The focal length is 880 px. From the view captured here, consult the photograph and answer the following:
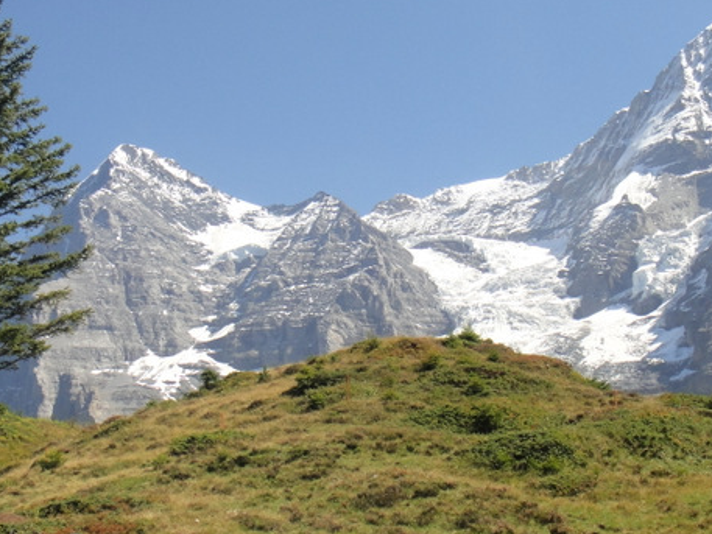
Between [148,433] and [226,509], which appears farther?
[148,433]

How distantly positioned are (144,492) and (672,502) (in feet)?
54.2

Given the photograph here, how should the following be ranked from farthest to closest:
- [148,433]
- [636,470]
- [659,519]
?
[148,433] → [636,470] → [659,519]

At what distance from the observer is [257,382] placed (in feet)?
172

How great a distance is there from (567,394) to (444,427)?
8906mm

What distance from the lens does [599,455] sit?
30.6m

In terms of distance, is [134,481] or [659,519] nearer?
[659,519]

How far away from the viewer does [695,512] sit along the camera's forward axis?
23776 mm

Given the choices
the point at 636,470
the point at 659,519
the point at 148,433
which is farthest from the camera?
the point at 148,433

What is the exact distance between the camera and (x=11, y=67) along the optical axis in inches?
993

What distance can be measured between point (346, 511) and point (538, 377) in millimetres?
21533

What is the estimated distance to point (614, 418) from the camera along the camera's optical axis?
3562 cm

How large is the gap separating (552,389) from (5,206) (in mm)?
27458

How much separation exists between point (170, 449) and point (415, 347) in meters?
18.7

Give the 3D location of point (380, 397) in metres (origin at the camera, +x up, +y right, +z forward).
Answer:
(-6.00, 1.17, 40.48)

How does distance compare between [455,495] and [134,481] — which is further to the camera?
[134,481]

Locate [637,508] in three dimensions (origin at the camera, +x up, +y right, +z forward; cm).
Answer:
(-687, 803, 2470)

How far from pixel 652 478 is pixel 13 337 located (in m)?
19.6

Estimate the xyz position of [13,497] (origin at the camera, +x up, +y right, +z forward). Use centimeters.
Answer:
(-802, -1187, 3144)

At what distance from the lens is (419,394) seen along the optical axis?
134 feet

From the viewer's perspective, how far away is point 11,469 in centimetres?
4034

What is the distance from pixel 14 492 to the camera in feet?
107

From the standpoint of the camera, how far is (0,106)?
24915 millimetres
